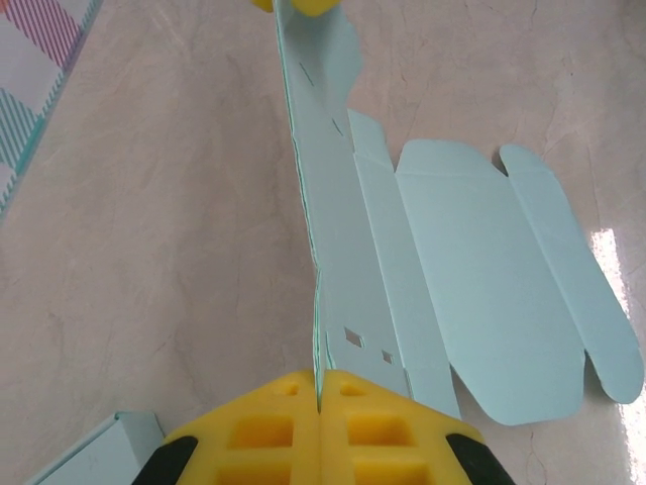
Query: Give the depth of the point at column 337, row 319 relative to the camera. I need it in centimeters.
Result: approximately 13.1 cm
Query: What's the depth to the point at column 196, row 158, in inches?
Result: approximately 16.9 in
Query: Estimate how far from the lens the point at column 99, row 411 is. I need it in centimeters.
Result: approximately 33.9 cm
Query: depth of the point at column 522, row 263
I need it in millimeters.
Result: approximately 282 mm
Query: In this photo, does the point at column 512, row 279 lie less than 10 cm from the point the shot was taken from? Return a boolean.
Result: false
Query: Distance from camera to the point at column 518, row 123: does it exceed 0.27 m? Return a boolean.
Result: true
